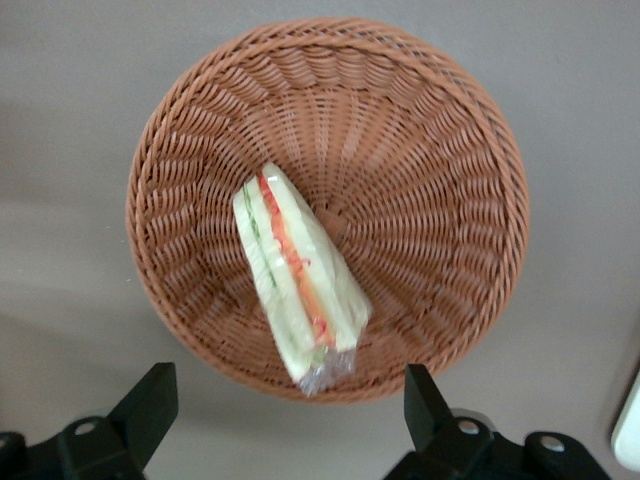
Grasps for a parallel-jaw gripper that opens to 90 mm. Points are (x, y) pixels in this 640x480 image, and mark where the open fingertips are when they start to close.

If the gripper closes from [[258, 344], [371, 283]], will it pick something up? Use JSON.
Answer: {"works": true}

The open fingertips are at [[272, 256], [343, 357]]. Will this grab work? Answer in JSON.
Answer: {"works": false, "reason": "slips"}

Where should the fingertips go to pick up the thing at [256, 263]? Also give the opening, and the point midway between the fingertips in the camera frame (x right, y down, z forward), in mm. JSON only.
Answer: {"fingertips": [[257, 338], [365, 277]], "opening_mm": 86, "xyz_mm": [-9, 42, 254]}

